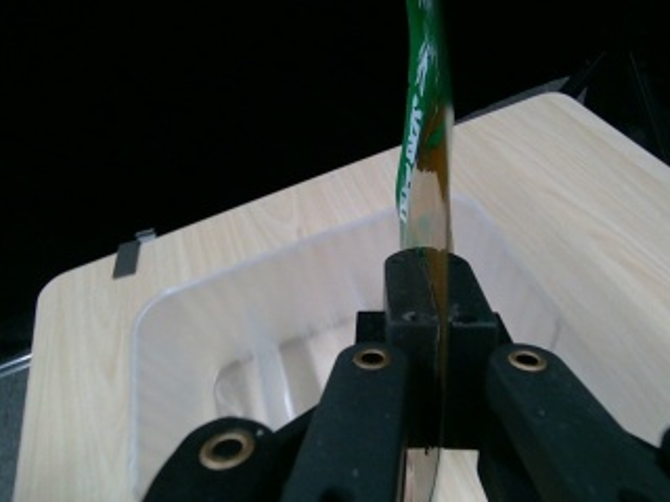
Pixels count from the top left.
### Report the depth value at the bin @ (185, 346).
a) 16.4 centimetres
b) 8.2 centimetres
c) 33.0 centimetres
c

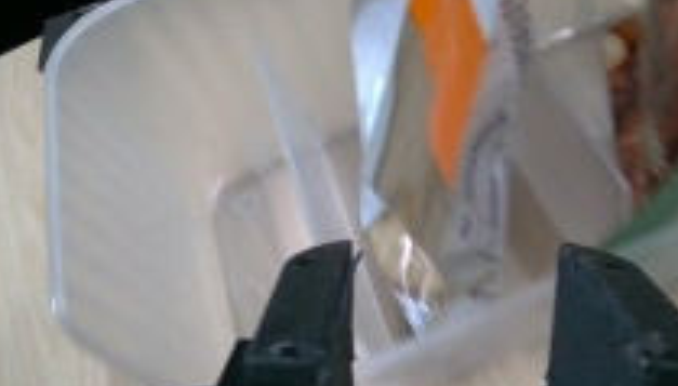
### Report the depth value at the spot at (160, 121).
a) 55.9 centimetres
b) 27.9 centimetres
b

